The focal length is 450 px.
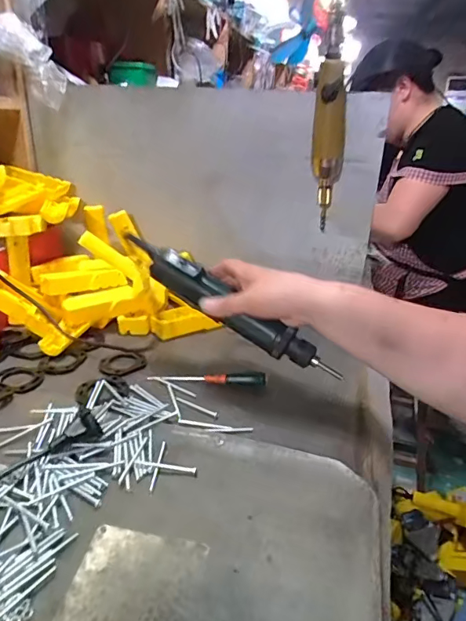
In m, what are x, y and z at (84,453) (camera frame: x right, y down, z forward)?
(-0.138, 0.133, 0.418)

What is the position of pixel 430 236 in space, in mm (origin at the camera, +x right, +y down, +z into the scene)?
(544, -204, 1240)

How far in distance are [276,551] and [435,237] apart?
3.674ft

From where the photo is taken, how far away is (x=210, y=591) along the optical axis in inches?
12.00

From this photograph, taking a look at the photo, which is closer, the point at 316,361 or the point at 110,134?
the point at 316,361

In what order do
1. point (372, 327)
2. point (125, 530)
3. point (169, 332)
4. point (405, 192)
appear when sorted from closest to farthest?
point (125, 530) → point (372, 327) → point (169, 332) → point (405, 192)

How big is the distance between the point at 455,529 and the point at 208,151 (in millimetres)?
975

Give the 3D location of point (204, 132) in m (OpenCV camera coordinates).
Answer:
(-0.043, -0.267, 0.675)

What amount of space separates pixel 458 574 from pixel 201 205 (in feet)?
2.96

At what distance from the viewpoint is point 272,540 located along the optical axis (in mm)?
347

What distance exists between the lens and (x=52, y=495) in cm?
37.2

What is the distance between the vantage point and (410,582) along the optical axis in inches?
37.19

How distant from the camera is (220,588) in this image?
1.011 feet

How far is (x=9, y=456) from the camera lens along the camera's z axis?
16.51 inches

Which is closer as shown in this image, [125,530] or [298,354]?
[125,530]

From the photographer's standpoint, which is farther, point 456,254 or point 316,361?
point 456,254

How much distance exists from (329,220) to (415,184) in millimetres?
527

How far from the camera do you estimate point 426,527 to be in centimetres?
105.2

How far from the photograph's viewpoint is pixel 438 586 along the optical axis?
3.027ft

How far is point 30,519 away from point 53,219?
0.42 m

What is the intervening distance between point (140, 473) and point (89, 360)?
0.23 meters

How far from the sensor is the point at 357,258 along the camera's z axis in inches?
26.94

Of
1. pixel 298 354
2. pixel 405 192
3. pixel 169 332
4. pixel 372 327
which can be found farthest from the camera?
pixel 405 192
